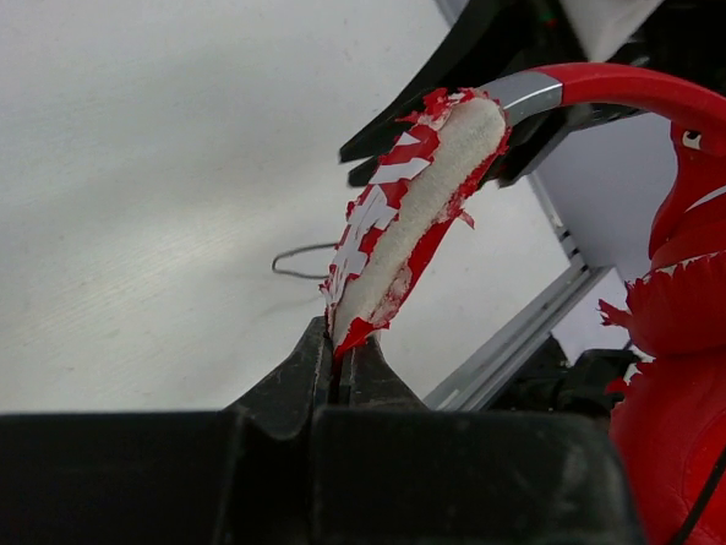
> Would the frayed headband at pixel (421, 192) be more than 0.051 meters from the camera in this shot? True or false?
true
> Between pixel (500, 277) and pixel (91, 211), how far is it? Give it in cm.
45.1 centimeters
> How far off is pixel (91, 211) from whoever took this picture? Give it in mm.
378 millimeters
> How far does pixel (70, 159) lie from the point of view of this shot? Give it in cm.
37.8 centimeters
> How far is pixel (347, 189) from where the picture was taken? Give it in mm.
510 millimeters
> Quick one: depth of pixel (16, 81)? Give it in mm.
369 millimeters
